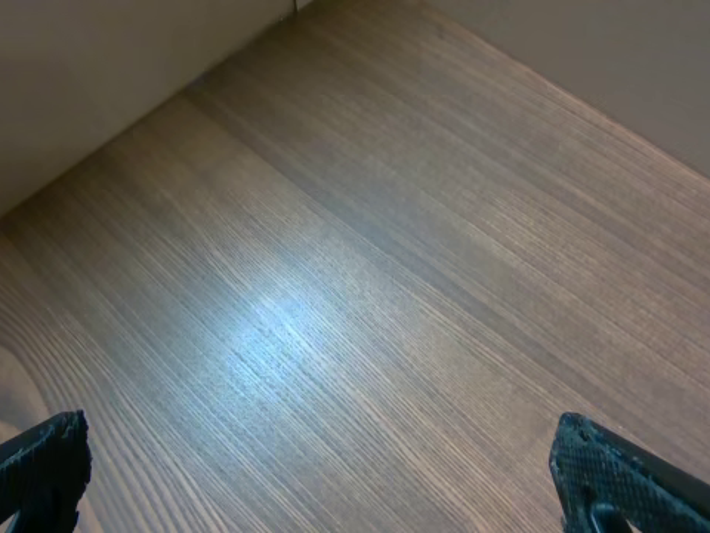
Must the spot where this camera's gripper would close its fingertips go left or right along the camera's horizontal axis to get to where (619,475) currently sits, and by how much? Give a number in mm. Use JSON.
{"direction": "right", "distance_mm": 48}

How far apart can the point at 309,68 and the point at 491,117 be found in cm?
20.4

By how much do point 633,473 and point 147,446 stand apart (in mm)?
371

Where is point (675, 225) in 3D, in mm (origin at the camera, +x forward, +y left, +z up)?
(451, -290, 37)

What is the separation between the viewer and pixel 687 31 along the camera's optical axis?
0.402m

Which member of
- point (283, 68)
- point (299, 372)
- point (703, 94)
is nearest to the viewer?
point (299, 372)

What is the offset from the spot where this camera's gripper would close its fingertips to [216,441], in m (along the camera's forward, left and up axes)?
(0.271, 0.101, -0.102)

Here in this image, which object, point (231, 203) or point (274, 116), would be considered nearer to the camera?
point (231, 203)

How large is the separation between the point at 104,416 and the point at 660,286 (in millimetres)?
478

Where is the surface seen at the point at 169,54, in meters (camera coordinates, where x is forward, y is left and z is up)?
(0.479, 0.191, 0.218)

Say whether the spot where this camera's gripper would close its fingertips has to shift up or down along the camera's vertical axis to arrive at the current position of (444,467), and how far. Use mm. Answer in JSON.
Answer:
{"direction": "down", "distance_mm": 115}

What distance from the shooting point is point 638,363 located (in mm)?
397

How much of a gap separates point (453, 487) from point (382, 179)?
27.5 centimetres

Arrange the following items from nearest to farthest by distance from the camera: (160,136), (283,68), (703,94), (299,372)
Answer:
(299,372) < (703,94) < (160,136) < (283,68)

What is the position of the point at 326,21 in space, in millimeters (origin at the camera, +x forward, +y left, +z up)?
(566, 35, 290)

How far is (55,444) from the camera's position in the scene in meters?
0.080

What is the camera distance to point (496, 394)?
1.260 feet

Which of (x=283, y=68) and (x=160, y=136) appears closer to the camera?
(x=160, y=136)

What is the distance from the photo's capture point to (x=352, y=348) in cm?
39.7

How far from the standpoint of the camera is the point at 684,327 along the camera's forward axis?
16.18 inches

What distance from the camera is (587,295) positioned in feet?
1.382

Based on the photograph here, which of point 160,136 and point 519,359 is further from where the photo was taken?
point 160,136

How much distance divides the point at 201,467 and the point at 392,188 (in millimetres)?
294

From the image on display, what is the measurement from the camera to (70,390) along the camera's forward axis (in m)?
0.382

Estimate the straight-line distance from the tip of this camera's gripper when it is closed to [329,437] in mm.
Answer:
290

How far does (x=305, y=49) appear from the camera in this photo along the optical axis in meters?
0.545

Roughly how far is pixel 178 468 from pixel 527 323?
11.91 inches
